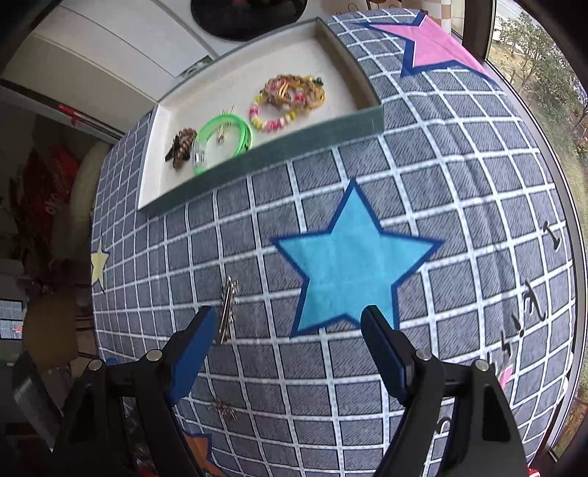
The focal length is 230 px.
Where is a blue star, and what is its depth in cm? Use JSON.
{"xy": [352, 271], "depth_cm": 16.7}
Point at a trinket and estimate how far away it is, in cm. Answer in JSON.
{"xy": [222, 407], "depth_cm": 19.6}
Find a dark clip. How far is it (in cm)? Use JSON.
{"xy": [180, 146], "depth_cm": 23.3}
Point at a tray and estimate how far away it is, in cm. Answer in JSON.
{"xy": [279, 146], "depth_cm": 17.7}
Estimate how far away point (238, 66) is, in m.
0.248
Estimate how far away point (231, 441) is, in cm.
18.7
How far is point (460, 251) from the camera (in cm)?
13.5
